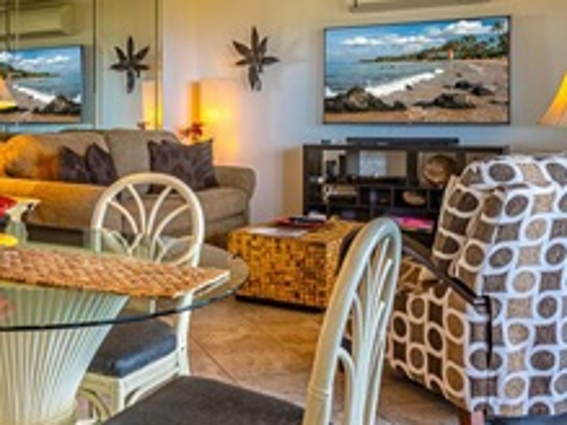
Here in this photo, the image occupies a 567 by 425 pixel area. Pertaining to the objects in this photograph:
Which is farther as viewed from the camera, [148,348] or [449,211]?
[449,211]

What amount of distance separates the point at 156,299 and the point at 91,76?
4729mm

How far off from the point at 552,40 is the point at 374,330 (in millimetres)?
5395

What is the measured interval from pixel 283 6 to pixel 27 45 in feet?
8.65

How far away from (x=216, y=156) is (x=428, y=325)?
14.8 feet

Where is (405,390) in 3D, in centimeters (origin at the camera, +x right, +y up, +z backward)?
(46, -71, -345)

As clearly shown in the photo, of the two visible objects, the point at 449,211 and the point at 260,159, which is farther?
the point at 260,159

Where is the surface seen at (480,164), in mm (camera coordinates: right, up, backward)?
(639, 178, -2810)

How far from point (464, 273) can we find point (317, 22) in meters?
4.58

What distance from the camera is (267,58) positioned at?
23.3 feet

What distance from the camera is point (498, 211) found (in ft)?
8.92

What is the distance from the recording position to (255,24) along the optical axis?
7181 mm

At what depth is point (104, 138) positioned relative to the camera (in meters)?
5.56

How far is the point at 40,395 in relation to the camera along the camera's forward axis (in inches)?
68.4

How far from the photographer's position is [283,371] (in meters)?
3.51

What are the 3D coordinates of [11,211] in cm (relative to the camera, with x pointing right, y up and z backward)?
(-91, 0, -244)

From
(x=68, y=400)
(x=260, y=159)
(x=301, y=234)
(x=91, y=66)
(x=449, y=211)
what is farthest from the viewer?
(x=260, y=159)

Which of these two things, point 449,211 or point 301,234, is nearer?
point 449,211

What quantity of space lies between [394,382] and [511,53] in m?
3.77

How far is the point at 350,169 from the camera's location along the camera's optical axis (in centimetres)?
680

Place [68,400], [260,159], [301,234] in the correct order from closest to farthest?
1. [68,400]
2. [301,234]
3. [260,159]

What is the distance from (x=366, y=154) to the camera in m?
6.76

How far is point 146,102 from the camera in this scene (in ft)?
22.0
